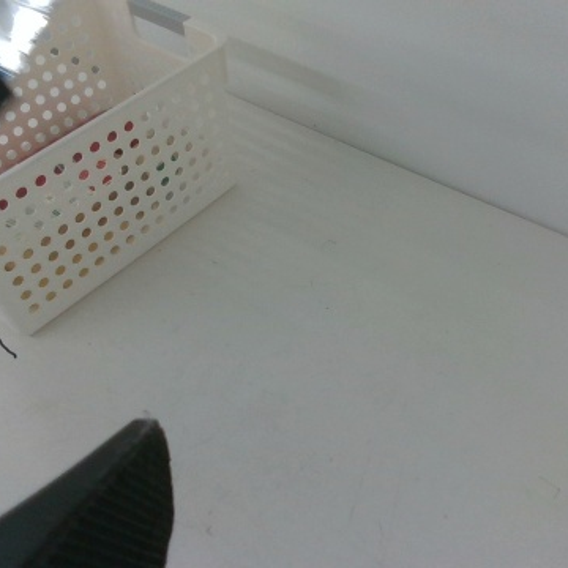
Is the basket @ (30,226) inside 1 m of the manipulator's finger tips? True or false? True
